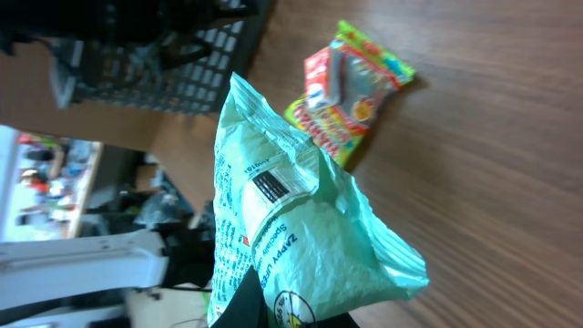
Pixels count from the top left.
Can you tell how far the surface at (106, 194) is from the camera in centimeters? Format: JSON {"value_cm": 226.4}
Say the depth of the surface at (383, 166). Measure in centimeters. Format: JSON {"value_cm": 36.8}
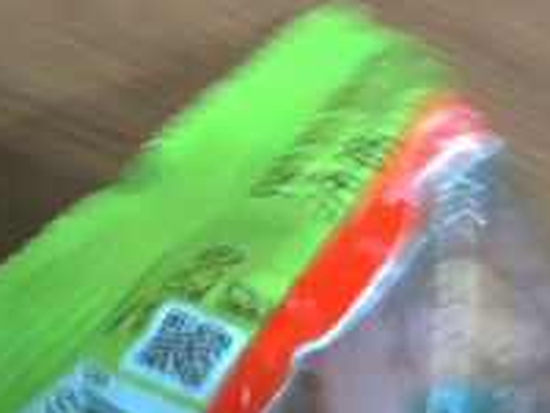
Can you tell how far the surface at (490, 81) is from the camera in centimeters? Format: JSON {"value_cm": 18.3}
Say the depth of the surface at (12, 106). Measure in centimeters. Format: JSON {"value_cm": 14.0}
